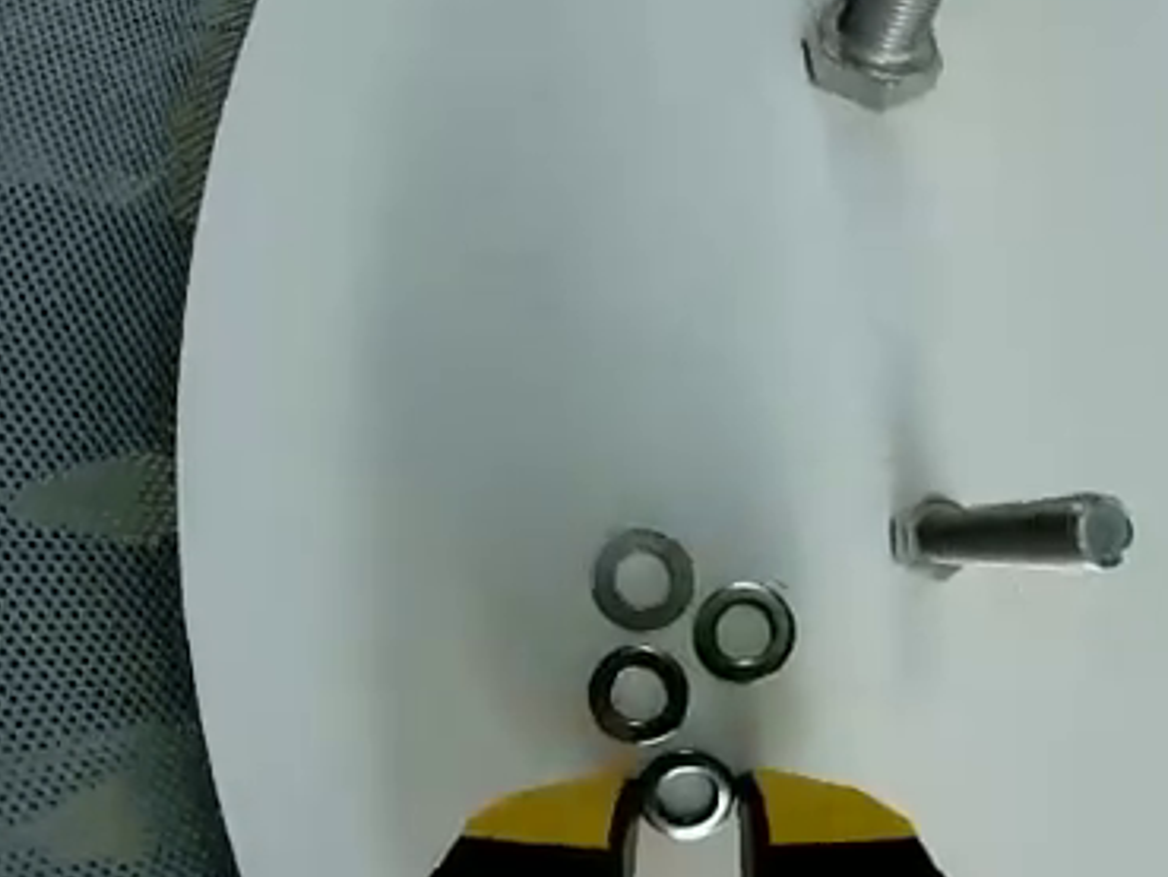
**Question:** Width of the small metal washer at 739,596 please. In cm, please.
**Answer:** 1.9 centimetres

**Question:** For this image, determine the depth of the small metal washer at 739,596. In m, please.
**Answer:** 0.125 metres

